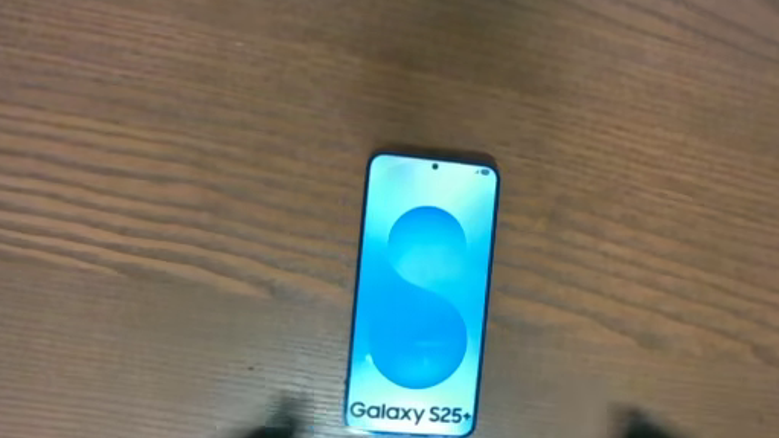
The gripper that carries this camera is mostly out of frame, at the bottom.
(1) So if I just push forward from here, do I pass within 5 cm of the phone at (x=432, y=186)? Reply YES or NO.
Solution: YES
